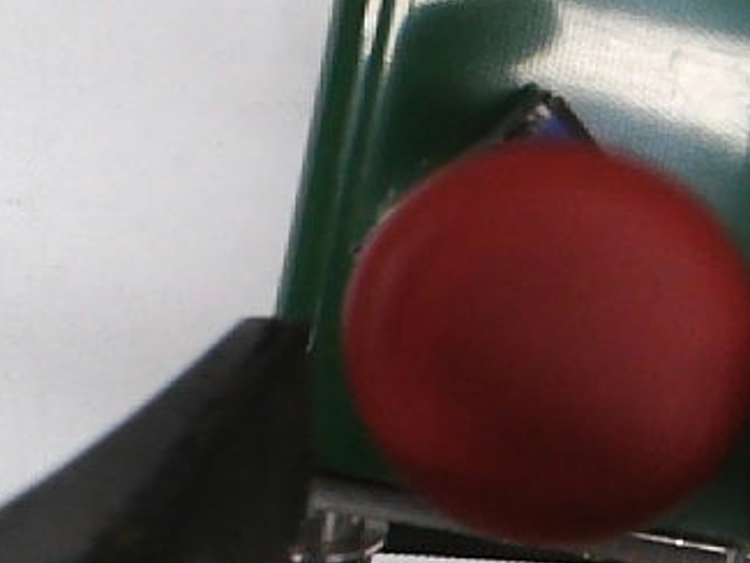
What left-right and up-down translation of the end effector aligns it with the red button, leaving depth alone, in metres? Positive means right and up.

0.003, 0.016

